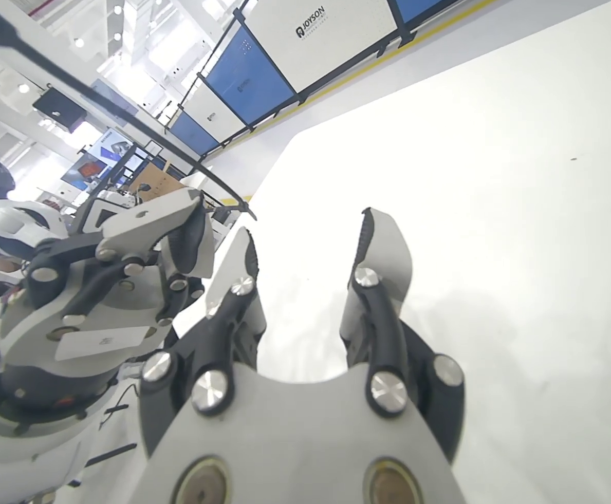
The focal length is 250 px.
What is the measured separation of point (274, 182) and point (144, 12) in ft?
19.004

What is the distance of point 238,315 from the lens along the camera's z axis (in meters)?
0.082

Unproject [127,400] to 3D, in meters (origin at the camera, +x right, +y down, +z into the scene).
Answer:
(-1.361, 1.126, 1.873)

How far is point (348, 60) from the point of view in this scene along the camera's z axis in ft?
6.939

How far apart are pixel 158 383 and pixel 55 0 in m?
6.209

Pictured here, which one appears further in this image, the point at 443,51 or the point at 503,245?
the point at 443,51

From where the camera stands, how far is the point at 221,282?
9.4 centimetres

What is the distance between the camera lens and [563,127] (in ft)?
0.648

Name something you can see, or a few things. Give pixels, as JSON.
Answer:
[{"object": "zip tie", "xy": [129, 118]}]

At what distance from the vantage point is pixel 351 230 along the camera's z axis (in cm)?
31.0

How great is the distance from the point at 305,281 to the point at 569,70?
14.32 inches

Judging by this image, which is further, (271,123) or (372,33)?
(271,123)

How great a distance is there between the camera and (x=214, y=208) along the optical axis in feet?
7.170

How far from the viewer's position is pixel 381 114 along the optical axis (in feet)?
1.317

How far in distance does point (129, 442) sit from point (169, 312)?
2.150 m

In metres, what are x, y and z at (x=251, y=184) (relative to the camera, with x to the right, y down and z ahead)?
(-0.549, -0.716, 2.377)

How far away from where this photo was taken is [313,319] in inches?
11.01

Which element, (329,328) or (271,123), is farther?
(271,123)
